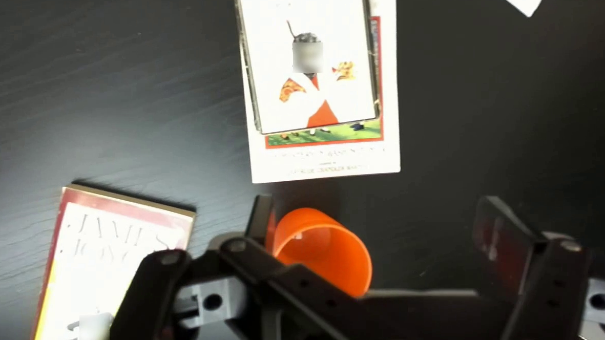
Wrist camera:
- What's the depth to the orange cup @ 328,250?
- Approximately 35.7cm.
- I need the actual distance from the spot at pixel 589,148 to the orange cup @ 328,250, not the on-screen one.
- Straight line: 29.3cm.
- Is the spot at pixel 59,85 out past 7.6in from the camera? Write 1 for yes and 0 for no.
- 1
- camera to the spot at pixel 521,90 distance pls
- About 36.8cm from the camera.
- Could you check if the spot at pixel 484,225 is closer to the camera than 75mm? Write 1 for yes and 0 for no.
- 0
